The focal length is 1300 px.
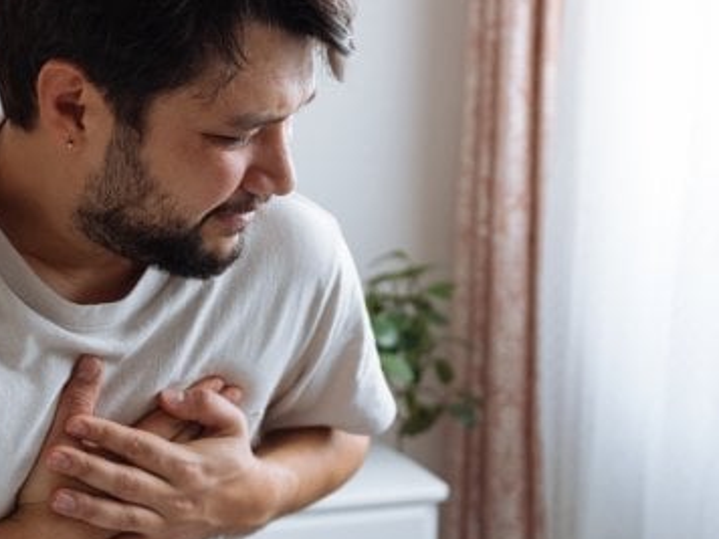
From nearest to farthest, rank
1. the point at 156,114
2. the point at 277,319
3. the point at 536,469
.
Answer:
the point at 156,114
the point at 277,319
the point at 536,469

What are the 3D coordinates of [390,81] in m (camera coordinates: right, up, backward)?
(0.06, 0.33, -2.33)

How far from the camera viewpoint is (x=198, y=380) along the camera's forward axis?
108 centimetres

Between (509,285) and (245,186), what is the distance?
1.19 metres

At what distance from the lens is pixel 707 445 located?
173 centimetres

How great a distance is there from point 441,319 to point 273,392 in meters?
0.96

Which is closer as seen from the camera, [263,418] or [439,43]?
[263,418]

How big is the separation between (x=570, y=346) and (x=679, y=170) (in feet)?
1.18

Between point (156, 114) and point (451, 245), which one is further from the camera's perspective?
point (451, 245)

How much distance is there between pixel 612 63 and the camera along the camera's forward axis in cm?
191

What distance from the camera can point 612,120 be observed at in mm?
1917

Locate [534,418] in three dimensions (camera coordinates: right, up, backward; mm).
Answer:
(293, -251, -2176)

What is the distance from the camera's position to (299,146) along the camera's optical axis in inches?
90.1

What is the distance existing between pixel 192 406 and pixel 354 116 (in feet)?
4.38

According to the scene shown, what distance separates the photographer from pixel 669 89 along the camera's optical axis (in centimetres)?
180

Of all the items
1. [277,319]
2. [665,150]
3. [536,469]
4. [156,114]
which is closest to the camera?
[156,114]

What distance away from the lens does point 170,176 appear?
3.07ft

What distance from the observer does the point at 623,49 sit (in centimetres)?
189

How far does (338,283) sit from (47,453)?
320mm

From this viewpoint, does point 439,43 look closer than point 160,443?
No

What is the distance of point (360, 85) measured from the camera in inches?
91.2

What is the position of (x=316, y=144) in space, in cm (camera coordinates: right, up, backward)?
(-8, 22, -231)

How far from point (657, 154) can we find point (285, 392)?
0.84 metres
